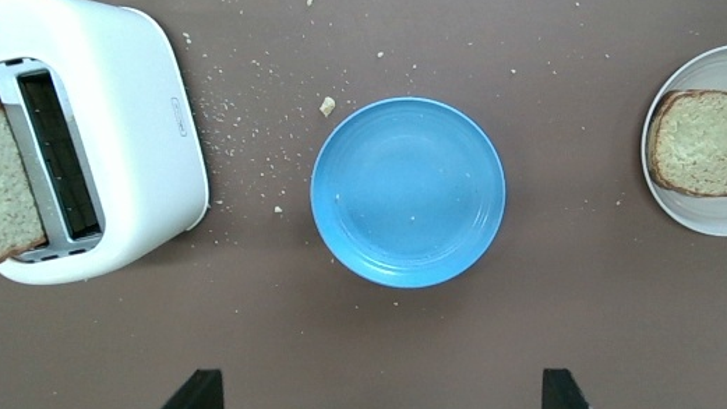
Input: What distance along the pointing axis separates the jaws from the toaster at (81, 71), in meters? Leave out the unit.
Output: 0.239
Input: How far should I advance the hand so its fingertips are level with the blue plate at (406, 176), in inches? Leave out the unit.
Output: 15.9
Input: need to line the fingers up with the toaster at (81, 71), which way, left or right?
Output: left
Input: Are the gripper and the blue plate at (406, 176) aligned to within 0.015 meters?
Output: No.
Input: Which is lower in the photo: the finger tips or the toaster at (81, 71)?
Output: The finger tips.
